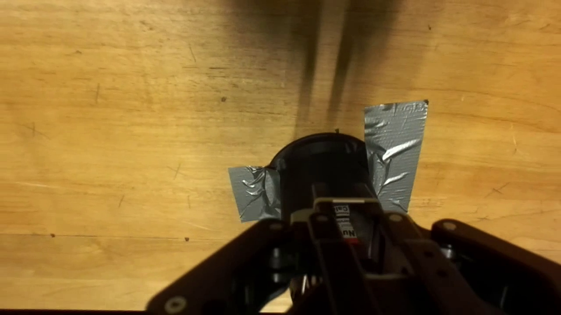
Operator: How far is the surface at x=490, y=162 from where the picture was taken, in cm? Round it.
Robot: 29 centimeters
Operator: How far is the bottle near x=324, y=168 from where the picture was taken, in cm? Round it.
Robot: 24 centimeters
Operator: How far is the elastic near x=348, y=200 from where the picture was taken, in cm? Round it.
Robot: 16 centimeters
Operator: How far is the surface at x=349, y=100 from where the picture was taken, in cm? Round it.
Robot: 24 centimeters
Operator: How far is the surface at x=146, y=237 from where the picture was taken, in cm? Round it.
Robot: 33 centimeters
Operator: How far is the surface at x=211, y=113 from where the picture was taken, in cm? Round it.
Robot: 25 centimeters
